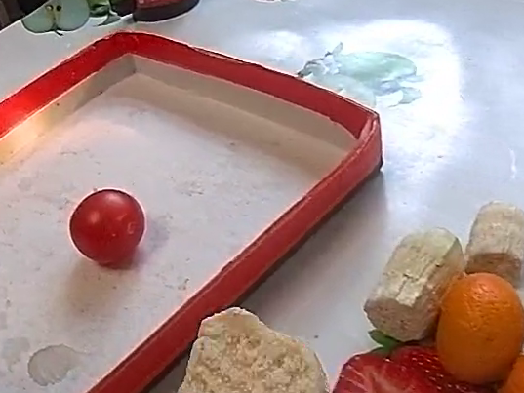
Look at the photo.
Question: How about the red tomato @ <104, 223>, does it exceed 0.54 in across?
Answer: yes

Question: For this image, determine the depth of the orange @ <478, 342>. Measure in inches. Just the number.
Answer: 7.0

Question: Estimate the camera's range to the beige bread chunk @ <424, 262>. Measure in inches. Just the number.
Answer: 7.9

